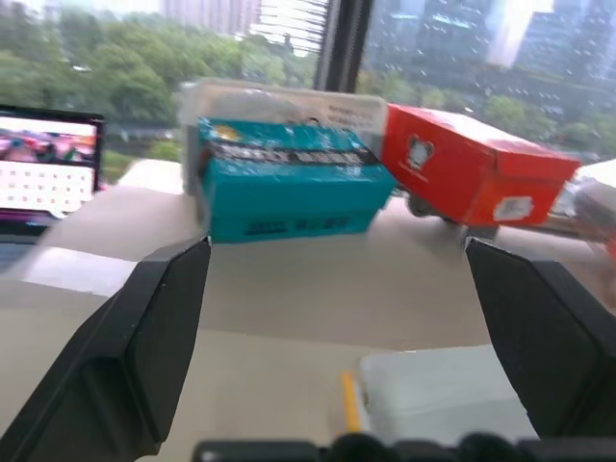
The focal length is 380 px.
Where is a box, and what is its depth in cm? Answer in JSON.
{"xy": [482, 175], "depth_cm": 39.4}
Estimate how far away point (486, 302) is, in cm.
9.5
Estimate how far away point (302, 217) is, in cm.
41.1
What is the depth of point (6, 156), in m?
0.599
